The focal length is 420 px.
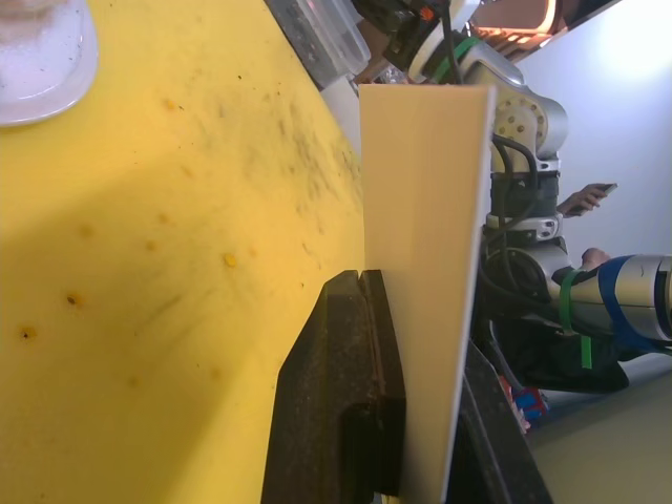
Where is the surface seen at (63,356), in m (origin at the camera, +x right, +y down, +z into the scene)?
(-0.072, 0.027, 0.107)

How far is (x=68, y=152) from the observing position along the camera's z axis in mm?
136

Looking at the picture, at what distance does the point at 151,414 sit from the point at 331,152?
0.28 meters

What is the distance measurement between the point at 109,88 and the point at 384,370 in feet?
0.54

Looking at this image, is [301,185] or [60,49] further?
[301,185]

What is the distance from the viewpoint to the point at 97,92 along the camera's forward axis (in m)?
0.16

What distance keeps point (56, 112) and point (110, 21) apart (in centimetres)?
7.9

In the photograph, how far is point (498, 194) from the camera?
0.38 metres

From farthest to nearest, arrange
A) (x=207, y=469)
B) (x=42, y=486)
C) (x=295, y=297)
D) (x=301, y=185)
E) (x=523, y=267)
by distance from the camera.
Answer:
(x=523, y=267), (x=301, y=185), (x=295, y=297), (x=207, y=469), (x=42, y=486)

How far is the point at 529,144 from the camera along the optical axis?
34.7 centimetres

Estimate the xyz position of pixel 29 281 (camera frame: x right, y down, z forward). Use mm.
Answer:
(-81, 8, 108)

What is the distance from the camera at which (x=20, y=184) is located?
0.12m

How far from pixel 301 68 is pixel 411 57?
0.11 meters

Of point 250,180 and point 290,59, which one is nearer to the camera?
point 250,180

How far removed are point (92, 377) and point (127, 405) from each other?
0.041 ft

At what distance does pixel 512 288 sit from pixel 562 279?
4.2 cm

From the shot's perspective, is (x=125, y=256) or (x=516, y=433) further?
(x=125, y=256)

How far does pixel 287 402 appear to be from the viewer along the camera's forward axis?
6.1 cm

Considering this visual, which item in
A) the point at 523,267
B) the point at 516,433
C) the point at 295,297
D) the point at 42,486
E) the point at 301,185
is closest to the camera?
the point at 516,433

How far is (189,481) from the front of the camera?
122 millimetres

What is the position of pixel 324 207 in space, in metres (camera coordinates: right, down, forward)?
(-0.008, -0.032, 0.300)

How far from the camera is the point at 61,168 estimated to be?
13.1 cm

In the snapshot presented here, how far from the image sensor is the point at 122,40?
18.2cm
